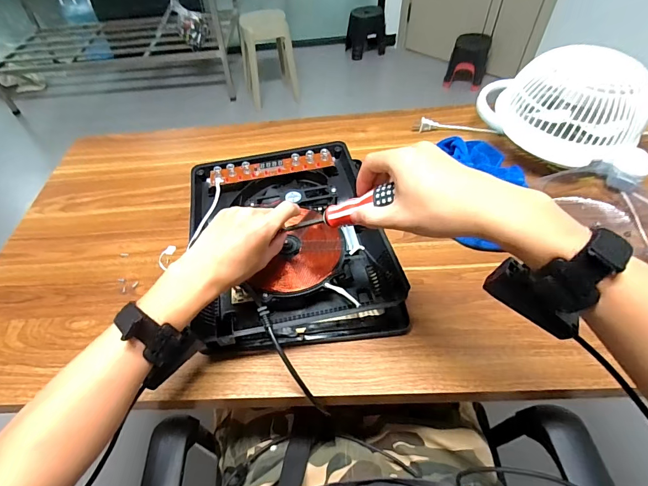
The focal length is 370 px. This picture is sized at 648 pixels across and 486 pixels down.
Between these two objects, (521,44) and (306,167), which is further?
(521,44)

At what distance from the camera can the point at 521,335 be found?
47.9cm

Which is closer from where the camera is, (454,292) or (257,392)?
(257,392)

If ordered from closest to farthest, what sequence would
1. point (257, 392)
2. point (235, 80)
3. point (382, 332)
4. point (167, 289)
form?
point (167, 289), point (257, 392), point (382, 332), point (235, 80)

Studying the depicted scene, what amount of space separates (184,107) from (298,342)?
7.746ft

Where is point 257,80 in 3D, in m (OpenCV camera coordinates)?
(-0.413, -0.989, 2.228)

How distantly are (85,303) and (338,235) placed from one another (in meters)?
0.382

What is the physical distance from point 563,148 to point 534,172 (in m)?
0.073

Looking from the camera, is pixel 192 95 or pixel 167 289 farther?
pixel 192 95

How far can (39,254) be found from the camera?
1.903 feet

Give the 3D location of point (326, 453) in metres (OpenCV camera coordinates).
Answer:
(0.002, 0.290, 0.514)

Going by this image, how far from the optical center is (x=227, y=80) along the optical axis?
2.274 meters

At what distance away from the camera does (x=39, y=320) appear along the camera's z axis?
500mm

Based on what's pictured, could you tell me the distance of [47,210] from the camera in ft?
2.096

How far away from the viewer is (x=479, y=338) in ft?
1.574

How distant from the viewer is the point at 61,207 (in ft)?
2.120

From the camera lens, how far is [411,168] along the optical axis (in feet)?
1.053

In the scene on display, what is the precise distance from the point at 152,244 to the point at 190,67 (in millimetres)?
2165

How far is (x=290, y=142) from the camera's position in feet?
2.557

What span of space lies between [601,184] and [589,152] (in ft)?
0.185

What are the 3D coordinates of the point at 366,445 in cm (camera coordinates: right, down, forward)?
(5.9, 29.4, 54.5)

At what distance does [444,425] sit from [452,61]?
2507 mm

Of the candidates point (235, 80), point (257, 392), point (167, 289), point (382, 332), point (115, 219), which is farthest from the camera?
point (235, 80)
